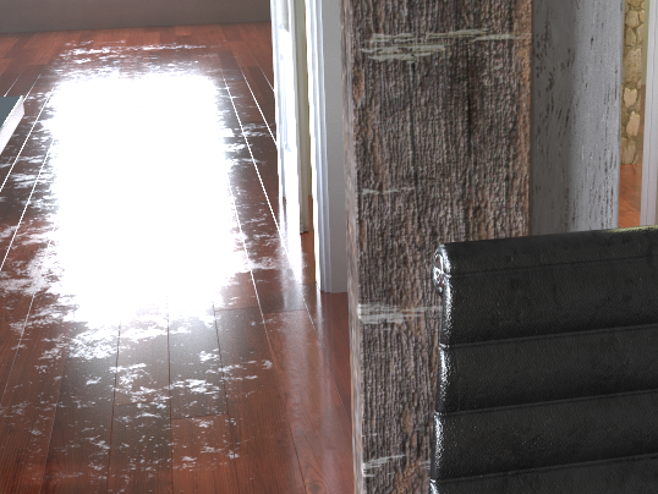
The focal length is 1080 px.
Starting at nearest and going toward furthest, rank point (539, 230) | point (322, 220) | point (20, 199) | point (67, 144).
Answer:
point (539, 230) → point (322, 220) → point (20, 199) → point (67, 144)

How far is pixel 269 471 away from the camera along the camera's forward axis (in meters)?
2.50

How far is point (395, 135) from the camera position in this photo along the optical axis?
3.42 feet

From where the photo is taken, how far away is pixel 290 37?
3.94 m

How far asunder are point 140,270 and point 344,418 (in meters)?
1.34

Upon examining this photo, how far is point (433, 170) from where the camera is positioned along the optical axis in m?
1.06

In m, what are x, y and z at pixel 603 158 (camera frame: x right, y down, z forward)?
(0.29, -0.09, 1.13)

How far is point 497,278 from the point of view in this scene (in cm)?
79

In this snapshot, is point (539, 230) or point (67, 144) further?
point (67, 144)

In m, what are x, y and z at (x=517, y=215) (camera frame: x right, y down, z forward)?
(0.19, -0.03, 1.09)

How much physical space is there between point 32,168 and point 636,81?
288 cm

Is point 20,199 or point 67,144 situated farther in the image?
point 67,144

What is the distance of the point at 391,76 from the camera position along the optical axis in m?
1.02

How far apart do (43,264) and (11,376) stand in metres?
0.93

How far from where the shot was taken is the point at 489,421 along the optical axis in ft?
2.65

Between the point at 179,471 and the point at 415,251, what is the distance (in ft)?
5.19

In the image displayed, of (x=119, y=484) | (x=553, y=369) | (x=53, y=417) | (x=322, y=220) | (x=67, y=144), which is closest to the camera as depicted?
(x=553, y=369)

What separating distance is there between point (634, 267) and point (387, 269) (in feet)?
1.09

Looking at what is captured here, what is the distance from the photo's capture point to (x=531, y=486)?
819 millimetres

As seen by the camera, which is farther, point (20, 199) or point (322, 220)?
point (20, 199)

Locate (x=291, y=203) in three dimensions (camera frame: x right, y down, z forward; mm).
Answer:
(-149, -176, 4357)

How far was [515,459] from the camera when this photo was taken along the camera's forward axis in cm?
81

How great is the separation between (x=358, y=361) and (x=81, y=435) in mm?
1737
